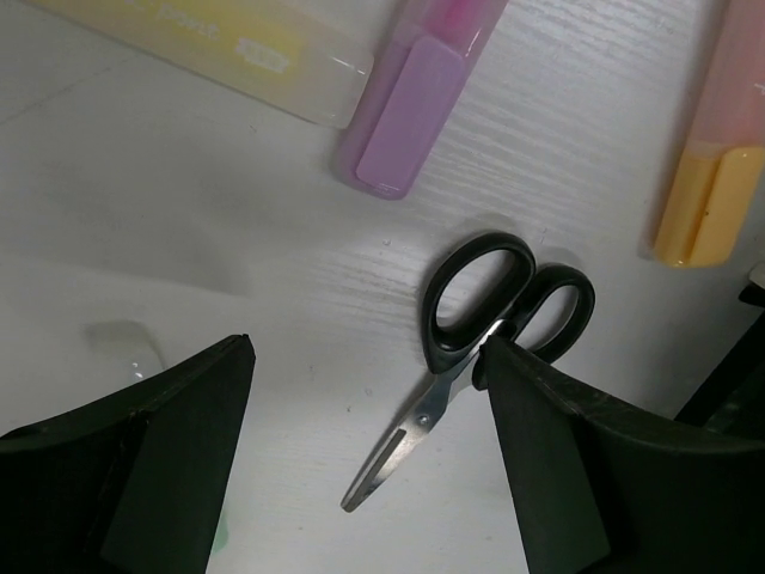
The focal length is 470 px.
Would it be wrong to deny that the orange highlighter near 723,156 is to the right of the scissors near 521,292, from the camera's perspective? yes
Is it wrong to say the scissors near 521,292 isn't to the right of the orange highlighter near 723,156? no
